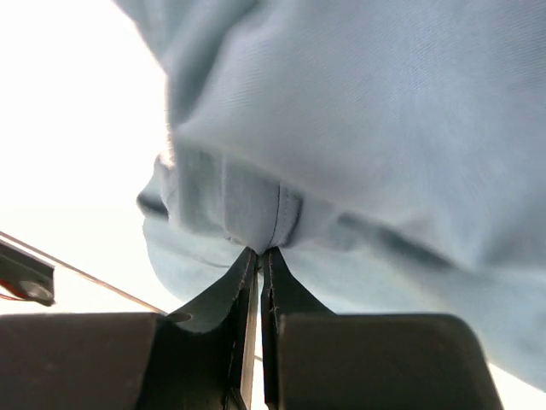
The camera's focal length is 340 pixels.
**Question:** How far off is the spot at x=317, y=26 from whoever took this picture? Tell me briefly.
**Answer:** About 10.2 centimeters from the camera.

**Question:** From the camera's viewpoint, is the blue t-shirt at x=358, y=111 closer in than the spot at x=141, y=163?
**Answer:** Yes.

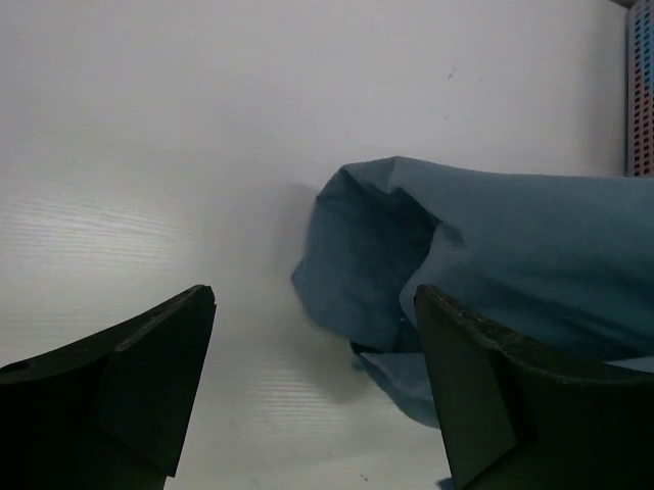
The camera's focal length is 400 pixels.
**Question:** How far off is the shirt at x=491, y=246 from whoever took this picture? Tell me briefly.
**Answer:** About 22.4 centimeters from the camera.

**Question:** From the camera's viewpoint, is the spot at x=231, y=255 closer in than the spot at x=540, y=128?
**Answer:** Yes.

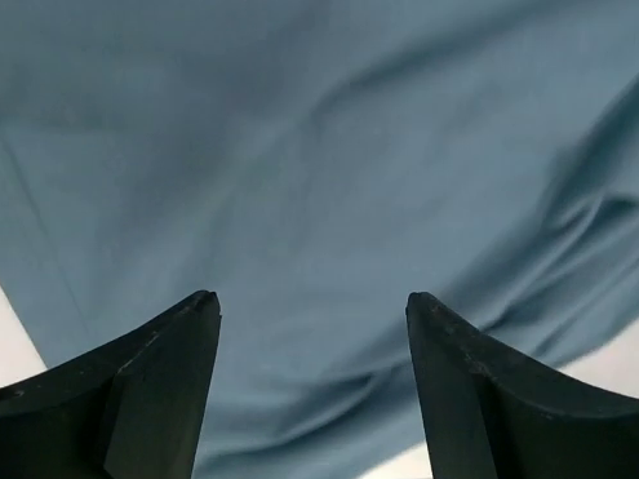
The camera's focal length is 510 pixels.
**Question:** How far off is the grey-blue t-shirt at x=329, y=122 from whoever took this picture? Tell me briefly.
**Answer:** About 19.9 centimeters from the camera.

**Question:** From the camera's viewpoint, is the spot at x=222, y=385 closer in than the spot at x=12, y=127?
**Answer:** No.

